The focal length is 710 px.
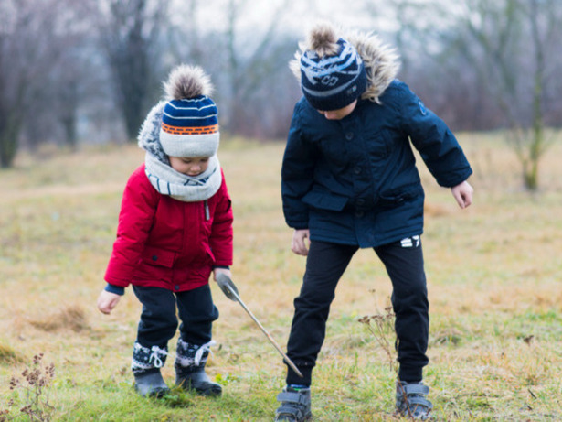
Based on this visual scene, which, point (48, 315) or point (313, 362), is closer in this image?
point (313, 362)

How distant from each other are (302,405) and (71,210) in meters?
9.38

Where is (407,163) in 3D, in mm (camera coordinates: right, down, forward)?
(519, -196, 2928)

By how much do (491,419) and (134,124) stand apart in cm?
2730

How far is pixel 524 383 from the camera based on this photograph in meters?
3.22

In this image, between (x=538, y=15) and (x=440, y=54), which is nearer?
(x=538, y=15)

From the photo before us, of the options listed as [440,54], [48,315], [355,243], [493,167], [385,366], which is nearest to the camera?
[355,243]

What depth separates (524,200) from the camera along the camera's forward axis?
35.8 feet

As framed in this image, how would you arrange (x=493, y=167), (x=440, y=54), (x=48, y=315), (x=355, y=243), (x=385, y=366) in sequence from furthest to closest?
1. (x=440, y=54)
2. (x=493, y=167)
3. (x=48, y=315)
4. (x=385, y=366)
5. (x=355, y=243)

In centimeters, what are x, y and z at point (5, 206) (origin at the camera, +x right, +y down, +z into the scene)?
(-476, -8, 1217)

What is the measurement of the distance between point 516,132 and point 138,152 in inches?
532

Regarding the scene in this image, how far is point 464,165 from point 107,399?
1825mm

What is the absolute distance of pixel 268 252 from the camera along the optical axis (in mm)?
7745

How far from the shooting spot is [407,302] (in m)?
2.83

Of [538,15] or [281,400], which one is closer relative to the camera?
[281,400]

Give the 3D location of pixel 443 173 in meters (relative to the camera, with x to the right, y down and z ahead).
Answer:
(0.66, -0.15, 2.90)

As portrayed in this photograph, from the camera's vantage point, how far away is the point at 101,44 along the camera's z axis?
1105 inches

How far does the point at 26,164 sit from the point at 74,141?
43.0 feet

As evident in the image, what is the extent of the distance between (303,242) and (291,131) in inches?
20.4

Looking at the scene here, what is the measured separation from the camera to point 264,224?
9826 millimetres

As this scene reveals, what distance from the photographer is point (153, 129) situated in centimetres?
305

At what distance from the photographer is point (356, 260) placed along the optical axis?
7.35 m

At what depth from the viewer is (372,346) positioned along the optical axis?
4097 millimetres
